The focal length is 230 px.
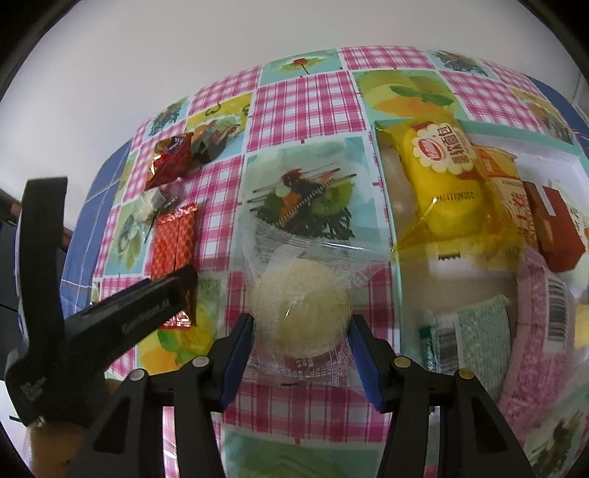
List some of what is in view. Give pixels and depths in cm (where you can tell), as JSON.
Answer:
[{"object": "snack tray", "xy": [392, 206], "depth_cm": 15.0}, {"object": "clear-wrapped pale round cake", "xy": [300, 309]}]

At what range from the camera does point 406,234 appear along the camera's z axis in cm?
10.6

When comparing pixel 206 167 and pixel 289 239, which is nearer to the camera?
pixel 289 239

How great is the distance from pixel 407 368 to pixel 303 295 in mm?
62

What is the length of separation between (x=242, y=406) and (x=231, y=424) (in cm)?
2.1

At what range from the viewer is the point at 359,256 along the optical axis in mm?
147

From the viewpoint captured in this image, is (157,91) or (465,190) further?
(157,91)

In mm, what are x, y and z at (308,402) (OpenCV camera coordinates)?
(6, 94, 127)

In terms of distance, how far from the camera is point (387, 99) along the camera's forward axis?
0.585 feet

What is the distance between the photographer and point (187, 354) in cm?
16.4

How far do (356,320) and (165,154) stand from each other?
23.4 cm

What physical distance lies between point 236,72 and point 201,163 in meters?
0.203

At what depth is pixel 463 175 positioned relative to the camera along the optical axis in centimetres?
8.0

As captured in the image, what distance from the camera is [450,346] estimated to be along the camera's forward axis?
0.090m

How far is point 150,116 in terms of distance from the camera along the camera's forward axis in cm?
33.5

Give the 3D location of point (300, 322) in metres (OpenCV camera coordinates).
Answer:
(0.001, 0.032, 0.111)

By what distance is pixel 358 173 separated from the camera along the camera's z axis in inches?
6.65

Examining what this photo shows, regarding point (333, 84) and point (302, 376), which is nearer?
point (302, 376)
